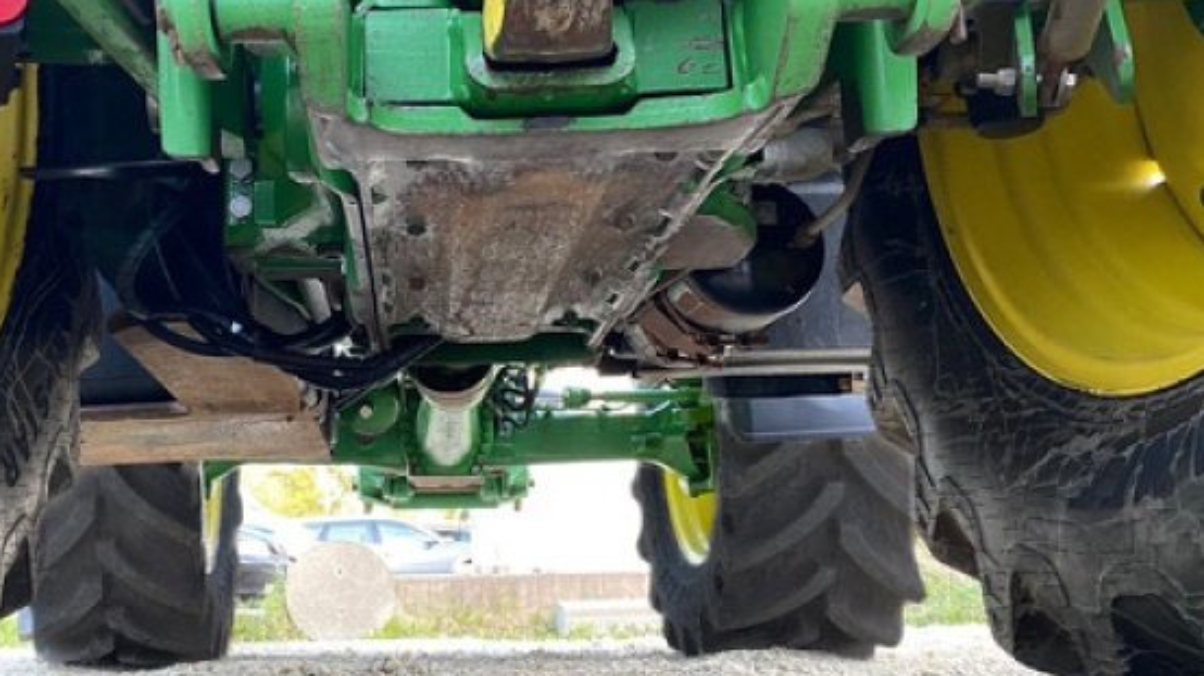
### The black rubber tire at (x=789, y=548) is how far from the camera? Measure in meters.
4.34 m

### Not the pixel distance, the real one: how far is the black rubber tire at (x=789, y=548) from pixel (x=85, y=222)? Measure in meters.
1.99 m

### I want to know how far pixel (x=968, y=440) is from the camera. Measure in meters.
2.72 m

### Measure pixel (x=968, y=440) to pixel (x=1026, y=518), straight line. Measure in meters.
0.12 m

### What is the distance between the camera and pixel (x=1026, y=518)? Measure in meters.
2.65 m

